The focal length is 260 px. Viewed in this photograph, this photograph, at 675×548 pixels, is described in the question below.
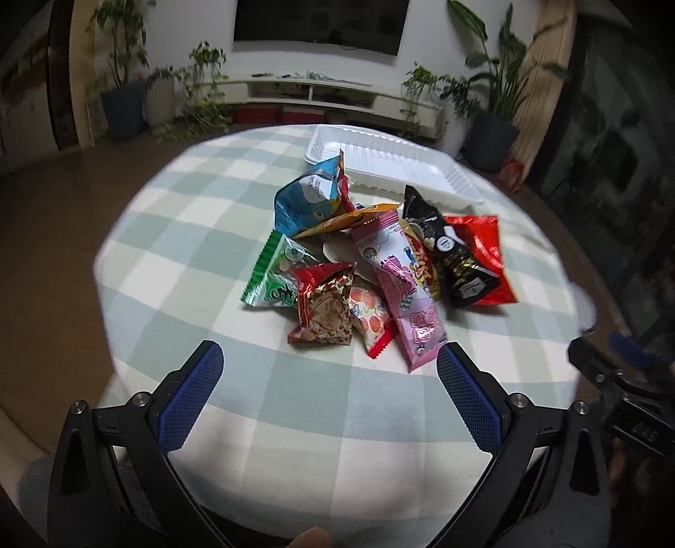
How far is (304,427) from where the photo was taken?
0.489 ft

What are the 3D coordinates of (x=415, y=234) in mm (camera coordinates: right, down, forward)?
(78, -33, 231)

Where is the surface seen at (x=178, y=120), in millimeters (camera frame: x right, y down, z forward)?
(-1293, -1277, 1689)

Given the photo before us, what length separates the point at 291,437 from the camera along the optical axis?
0.14 metres

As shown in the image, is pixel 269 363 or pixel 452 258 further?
pixel 452 258

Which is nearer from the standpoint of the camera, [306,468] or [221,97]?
[306,468]

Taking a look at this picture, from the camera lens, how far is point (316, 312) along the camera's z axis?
0.598 feet

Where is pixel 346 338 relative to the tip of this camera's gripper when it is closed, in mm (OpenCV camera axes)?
(12, 18, 65)

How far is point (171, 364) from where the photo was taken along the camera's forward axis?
0.501ft

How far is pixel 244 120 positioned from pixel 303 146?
182.6 cm

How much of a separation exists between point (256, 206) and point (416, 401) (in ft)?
0.80

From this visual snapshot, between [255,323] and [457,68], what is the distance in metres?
2.54

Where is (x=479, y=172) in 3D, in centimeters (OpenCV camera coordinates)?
(131.0, -86.1, 192.4)

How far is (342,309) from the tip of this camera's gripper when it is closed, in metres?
0.05

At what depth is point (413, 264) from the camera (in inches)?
8.15

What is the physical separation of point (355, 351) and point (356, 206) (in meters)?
0.17

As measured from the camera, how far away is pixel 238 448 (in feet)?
0.43

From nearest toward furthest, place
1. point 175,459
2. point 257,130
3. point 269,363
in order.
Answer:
point 175,459 < point 269,363 < point 257,130

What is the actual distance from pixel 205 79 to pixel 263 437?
2.20 m

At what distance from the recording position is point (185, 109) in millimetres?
1569

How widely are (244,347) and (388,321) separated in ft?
0.40

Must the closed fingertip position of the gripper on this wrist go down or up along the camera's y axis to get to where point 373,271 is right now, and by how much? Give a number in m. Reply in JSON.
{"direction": "up", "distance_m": 0.034}

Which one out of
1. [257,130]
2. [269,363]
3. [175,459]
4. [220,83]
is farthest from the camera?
[220,83]

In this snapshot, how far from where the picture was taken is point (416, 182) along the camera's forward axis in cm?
39.4

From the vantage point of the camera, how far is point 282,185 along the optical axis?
1.029 ft

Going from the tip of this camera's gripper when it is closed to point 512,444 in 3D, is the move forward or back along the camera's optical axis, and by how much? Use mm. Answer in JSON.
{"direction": "back", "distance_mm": 87}
